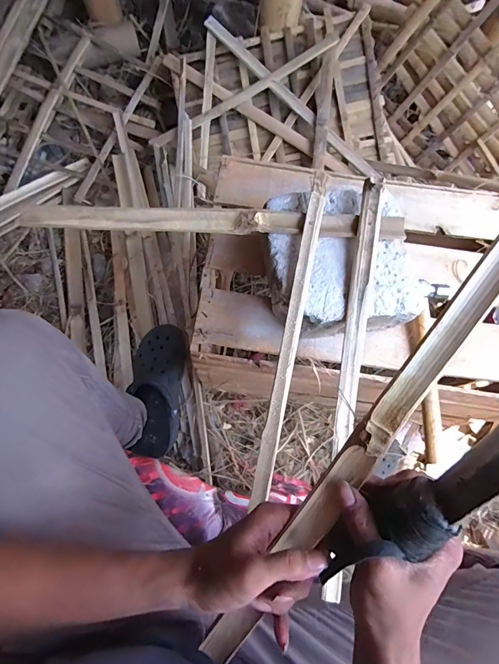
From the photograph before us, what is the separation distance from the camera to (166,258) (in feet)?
2.966

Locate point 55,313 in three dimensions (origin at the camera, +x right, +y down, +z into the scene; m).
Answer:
(-0.473, -0.047, 0.908)

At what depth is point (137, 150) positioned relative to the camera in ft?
3.381

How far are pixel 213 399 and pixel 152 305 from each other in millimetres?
268

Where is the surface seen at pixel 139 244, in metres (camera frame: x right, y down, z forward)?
(-0.268, -0.213, 0.903)

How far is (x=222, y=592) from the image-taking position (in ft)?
0.889

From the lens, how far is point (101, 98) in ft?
3.782

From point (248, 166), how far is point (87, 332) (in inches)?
21.33

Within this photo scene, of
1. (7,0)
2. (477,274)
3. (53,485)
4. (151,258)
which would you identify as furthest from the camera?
(7,0)

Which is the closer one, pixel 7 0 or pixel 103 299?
pixel 103 299

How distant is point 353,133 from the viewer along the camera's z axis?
95.3 cm

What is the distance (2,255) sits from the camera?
0.929 metres

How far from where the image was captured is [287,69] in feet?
3.007

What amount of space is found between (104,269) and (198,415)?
456 millimetres

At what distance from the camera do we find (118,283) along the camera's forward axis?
2.963 feet

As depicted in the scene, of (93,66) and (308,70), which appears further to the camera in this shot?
(93,66)

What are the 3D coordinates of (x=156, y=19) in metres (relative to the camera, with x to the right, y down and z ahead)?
(-0.275, -0.927, 1.102)

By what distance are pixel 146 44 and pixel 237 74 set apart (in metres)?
0.378

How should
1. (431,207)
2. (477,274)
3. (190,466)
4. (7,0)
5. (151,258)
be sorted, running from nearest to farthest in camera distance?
1. (477,274)
2. (431,207)
3. (190,466)
4. (151,258)
5. (7,0)

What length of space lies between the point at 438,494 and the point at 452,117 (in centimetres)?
106.8

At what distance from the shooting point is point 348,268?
19.39 inches

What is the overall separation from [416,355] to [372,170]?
758 millimetres

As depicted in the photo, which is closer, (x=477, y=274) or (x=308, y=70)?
(x=477, y=274)
